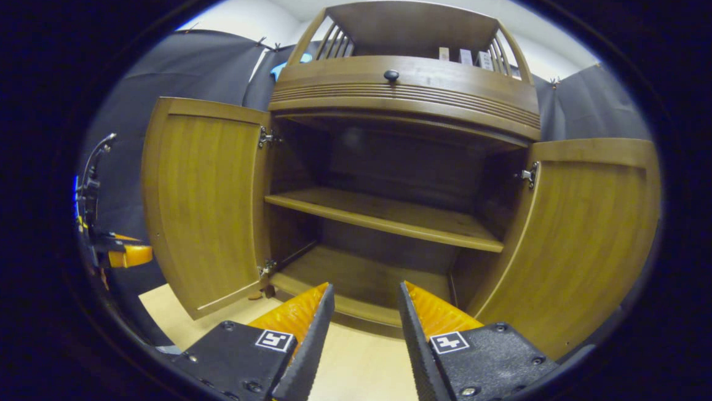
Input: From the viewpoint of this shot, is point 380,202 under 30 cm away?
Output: No.
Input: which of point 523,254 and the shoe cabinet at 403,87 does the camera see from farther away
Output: The shoe cabinet at 403,87 is farther.
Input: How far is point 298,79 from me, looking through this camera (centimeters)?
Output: Depth: 34 cm.
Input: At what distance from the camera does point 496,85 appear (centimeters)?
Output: About 22 cm from the camera.
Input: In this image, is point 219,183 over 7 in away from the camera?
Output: Yes.
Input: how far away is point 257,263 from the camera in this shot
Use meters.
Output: Estimated at 0.46 m.
